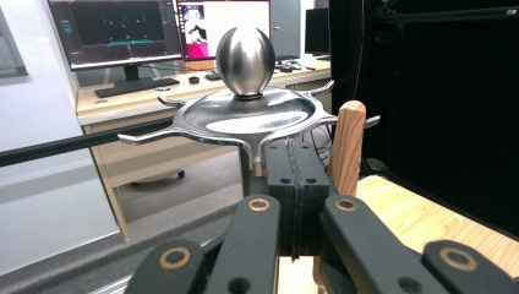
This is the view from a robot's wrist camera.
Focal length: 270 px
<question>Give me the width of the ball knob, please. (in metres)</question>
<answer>~0.03 m</answer>
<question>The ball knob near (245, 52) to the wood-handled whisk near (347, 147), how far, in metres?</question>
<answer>~0.07 m</answer>
